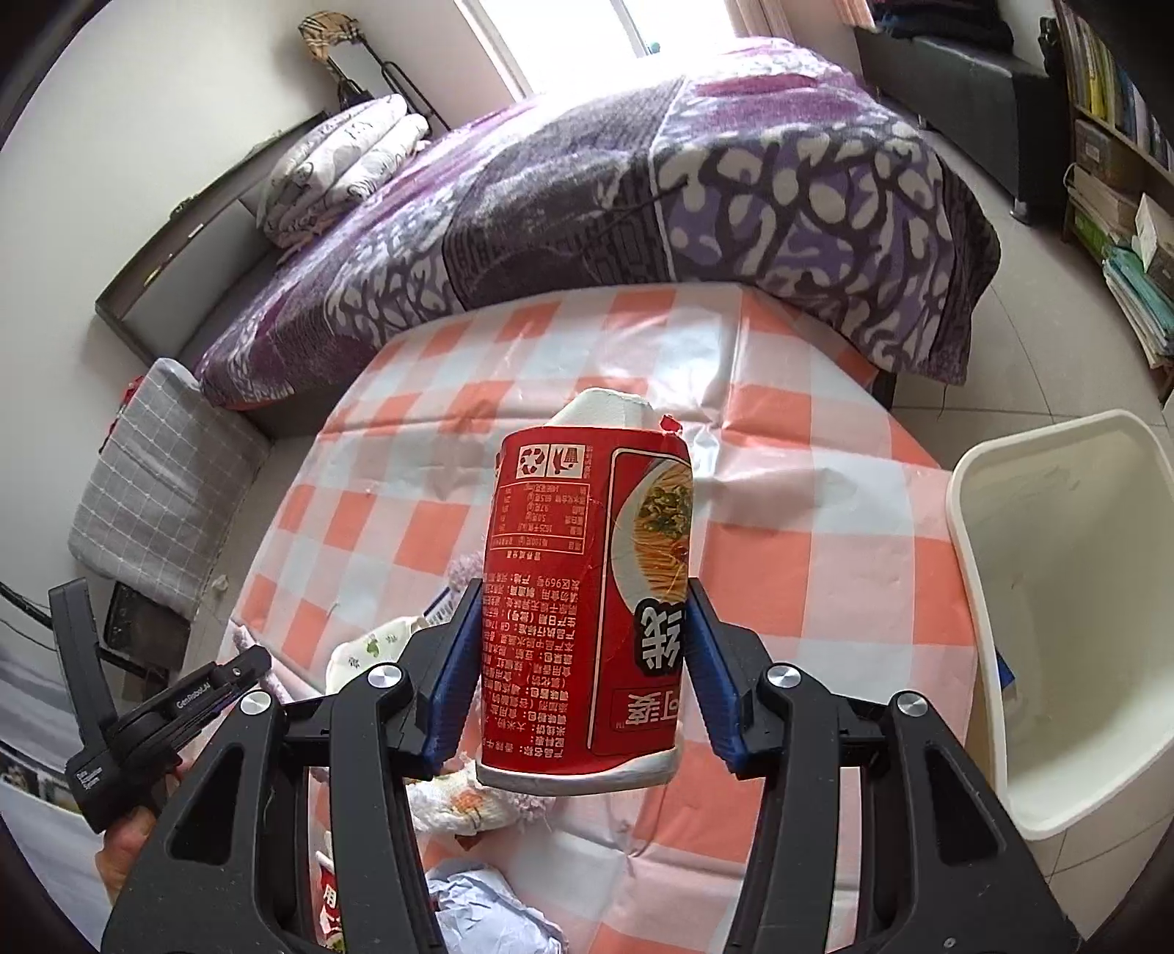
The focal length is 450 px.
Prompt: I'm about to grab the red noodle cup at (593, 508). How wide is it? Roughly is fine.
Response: Approx. 5 centimetres

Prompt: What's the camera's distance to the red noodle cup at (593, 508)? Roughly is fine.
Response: Approx. 10 centimetres

